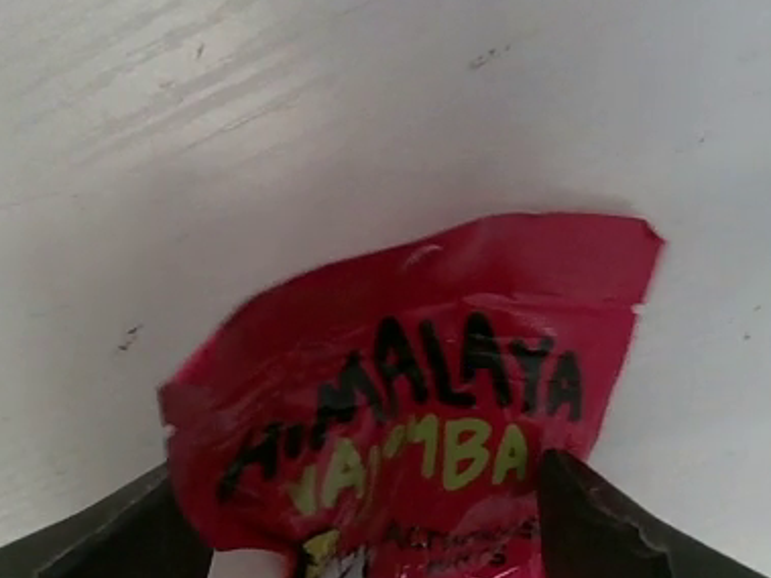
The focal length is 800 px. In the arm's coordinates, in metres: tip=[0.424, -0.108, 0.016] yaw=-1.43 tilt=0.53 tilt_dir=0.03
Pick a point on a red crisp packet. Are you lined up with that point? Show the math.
Red crisp packet: pixel (363, 424)
Where the gripper would land: (377, 469)
Offset right in the image ~ -0.003 m
Offset up in the image ~ 0.018 m
Image right, in the arm's axes = (cos(yaw), sin(yaw)) = (cos(-1.43), sin(-1.43)) = (0.140, -0.990)
Image up, in the arm's axes = (-sin(yaw), cos(yaw)) = (0.990, 0.140)
Move = offset right * image right + offset up * image up = -0.003 * (0.140, -0.990) + 0.018 * (0.990, 0.140) = (0.017, 0.005) m
Goal = tip + move = (0.424, -0.108) + (0.017, 0.005) = (0.441, -0.103) m
Length of the move = sqrt(0.017**2 + 0.005**2) = 0.018 m
Lined up (within 0.02 m)? 0.018 < 0.02, so yes
